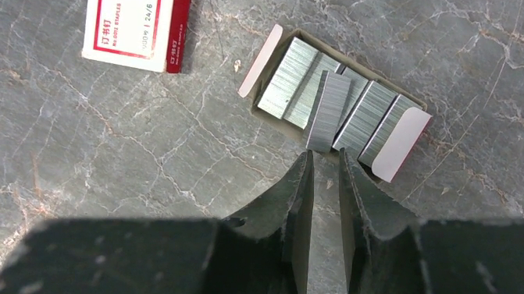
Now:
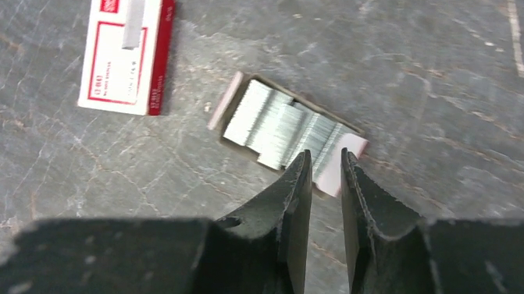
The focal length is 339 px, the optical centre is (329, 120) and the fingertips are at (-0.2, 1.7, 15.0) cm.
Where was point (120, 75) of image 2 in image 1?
[132, 22]
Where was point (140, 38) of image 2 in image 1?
out of view
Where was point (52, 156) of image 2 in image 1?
[55, 115]
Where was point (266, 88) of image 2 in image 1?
[310, 49]
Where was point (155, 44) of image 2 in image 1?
out of view
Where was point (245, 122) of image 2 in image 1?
[284, 91]
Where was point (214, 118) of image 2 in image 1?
[246, 83]
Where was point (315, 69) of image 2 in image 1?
[370, 24]
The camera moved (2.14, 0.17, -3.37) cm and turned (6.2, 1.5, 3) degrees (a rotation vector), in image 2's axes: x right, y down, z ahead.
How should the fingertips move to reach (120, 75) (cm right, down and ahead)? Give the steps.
Match in image 1: (132, 22)
Lens distortion: small
With the camera's turn undone = (132, 22) rotated by (-6.2, -1.5, -3) degrees = (121, 70)
Shift in y = 70 − 75 = -5 px, too small to triangulate
Depth by eye ≈ 18.0 cm
Right of the camera = (x − centre x) × depth / focal length = (120 − 329) × 18.0 / 339 = -11.1 cm
Down from the camera = (y − centre y) × depth / focal length = (75 − 120) × 18.0 / 339 = -2.4 cm
From the fingertips = (right, down, depth) − fingertips = (-11.1, -2.4, 18.0) − (-0.2, 1.7, 15.0) = (-10.9, -4.1, 3.0) cm
Between the fingers? no
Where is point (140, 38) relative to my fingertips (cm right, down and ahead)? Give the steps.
Match in image 1: out of view, so can't triangulate
Depth by eye ≈ 18.0 cm
Right of the camera ≈ -10.2 cm
Down from the camera ≈ -4.4 cm
From the fingertips = (right, down, depth) − fingertips = (-10.2, -4.4, 18.0) − (-0.2, 1.7, 15.0) = (-10.0, -6.1, 3.0) cm
Between the fingers? no
